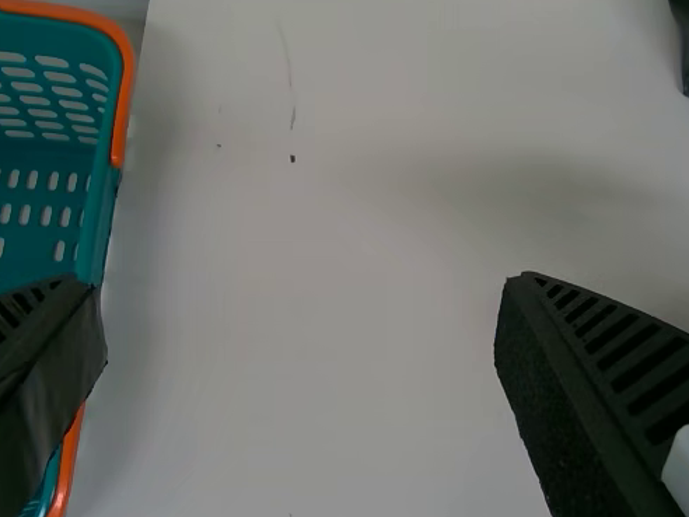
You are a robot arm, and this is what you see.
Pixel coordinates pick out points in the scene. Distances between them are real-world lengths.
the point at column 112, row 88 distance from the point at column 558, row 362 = 35.8 centimeters.
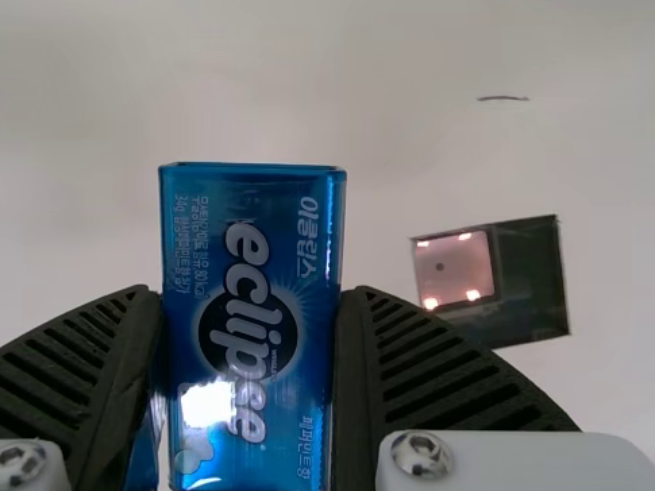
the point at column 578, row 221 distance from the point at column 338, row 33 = 14.0 centimeters.
